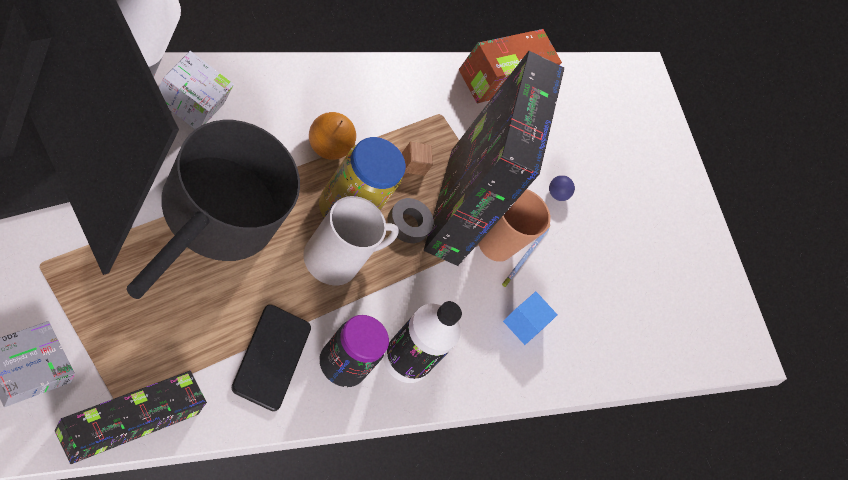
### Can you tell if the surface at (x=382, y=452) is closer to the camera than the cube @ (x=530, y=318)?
no

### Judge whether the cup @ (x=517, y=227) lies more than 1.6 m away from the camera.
yes

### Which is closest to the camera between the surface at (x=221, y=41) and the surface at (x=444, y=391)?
the surface at (x=444, y=391)

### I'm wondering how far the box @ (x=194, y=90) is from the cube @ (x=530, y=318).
about 0.57 m

